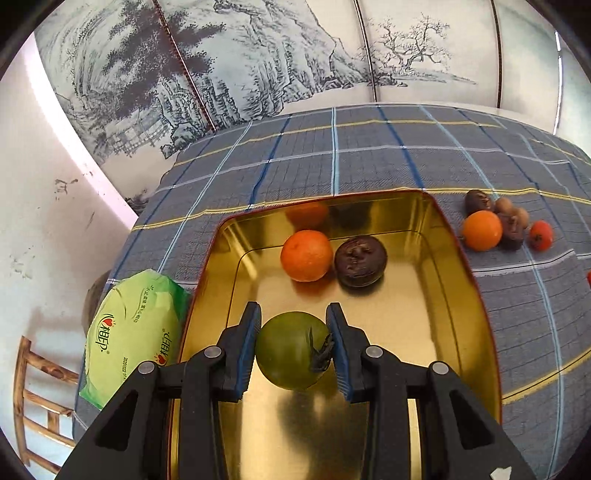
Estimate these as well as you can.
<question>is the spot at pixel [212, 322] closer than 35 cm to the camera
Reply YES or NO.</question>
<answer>YES</answer>
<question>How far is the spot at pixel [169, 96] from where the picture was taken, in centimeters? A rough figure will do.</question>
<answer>about 47 cm</answer>
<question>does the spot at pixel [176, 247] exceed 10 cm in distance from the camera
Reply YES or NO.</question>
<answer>YES</answer>
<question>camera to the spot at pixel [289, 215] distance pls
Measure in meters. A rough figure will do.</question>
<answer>about 0.18 m</answer>
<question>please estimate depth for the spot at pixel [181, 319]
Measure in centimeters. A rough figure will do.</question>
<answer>about 17 cm</answer>
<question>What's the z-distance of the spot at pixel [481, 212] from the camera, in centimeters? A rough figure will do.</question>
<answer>about 15 cm</answer>
